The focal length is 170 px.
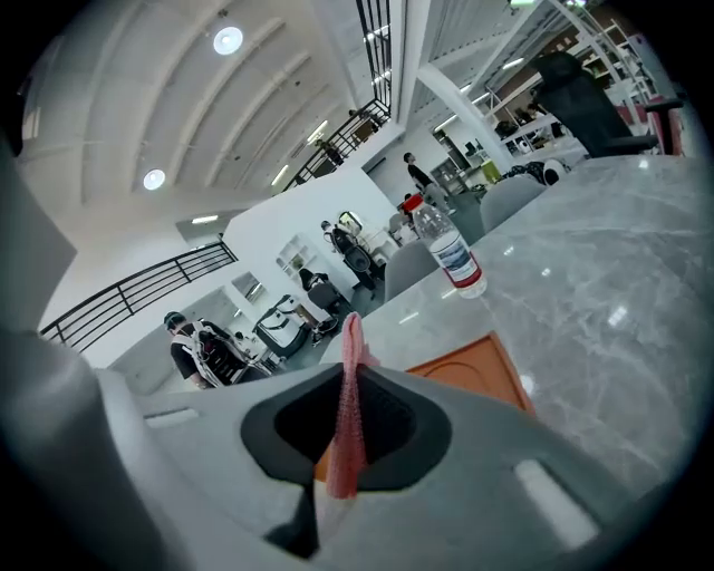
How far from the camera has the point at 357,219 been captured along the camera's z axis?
3.245m

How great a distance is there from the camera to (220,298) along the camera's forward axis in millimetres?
3912

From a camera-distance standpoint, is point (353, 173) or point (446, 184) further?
point (446, 184)

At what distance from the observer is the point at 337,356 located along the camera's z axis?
51.5cm

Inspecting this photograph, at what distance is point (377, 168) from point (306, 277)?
12.116 ft

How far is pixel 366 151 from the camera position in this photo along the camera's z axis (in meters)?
3.685

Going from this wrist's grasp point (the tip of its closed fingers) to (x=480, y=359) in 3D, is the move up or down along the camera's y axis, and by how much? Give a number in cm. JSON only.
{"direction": "down", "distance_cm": 2.6}

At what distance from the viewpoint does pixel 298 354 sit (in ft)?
10.747

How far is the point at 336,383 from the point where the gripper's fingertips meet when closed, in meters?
0.019

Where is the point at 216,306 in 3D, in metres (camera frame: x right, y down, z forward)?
(-3.879, 0.717, 4.025)

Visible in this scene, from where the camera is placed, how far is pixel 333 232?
113.50 inches

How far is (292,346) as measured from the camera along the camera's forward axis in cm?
343.6

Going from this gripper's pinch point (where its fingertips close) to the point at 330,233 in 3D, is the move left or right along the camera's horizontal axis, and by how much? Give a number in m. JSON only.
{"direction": "left", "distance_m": 0.387}

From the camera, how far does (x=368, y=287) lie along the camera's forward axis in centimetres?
317.0

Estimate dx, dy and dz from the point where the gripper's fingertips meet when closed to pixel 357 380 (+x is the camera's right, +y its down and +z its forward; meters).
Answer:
(0.010, 0.009, -0.012)

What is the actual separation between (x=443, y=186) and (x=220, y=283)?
254.40 inches

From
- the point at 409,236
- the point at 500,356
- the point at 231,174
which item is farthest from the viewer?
the point at 231,174

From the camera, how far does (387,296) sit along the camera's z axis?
757 millimetres

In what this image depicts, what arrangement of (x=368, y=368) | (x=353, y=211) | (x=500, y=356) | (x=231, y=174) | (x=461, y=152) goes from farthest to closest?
(x=231, y=174) > (x=461, y=152) > (x=353, y=211) > (x=500, y=356) > (x=368, y=368)

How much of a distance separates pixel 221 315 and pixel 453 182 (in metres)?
7.624

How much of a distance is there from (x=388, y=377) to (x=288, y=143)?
6741 mm

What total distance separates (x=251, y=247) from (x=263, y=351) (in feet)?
8.687

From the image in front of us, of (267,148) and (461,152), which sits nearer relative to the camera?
(461,152)

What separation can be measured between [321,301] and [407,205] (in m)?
2.717

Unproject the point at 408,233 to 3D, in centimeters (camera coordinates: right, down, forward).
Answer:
(97.4, -83.0, 280.8)

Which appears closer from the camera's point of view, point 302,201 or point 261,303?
point 302,201

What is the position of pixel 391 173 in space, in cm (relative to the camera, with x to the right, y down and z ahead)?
(106.9, -303.8, 422.8)
